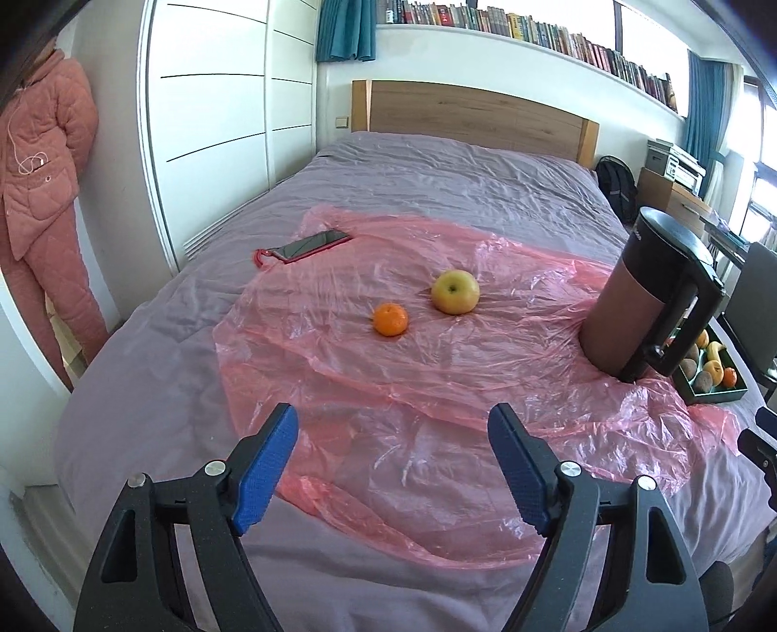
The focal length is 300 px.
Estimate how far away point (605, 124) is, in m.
1.18
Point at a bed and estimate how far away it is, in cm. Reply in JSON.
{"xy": [437, 175], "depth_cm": 106.5}
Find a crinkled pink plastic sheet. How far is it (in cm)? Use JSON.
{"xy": [388, 379], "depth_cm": 33.2}
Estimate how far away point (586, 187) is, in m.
1.17
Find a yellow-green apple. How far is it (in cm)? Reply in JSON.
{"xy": [455, 292], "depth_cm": 41.3}
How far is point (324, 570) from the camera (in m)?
0.17
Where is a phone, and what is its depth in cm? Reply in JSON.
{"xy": [311, 246], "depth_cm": 57.7}
